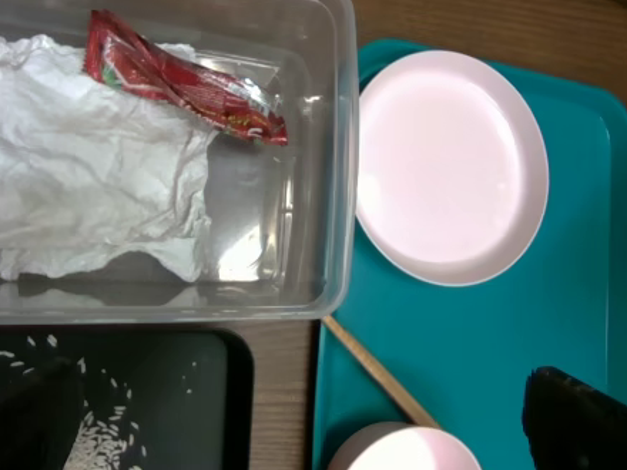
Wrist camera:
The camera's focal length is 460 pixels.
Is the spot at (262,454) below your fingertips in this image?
yes
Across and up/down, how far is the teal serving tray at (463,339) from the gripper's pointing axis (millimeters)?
right 130 mm, down 181 mm
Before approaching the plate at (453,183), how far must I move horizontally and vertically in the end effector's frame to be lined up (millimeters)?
right 123 mm, down 68 mm
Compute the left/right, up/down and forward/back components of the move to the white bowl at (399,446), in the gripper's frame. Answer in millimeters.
right 67 mm, down 211 mm, forward 149 mm
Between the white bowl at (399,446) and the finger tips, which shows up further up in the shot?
the finger tips
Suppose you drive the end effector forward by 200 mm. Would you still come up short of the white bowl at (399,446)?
no
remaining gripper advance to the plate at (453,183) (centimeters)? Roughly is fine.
29 cm
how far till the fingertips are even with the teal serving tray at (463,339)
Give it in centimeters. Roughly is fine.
23 cm
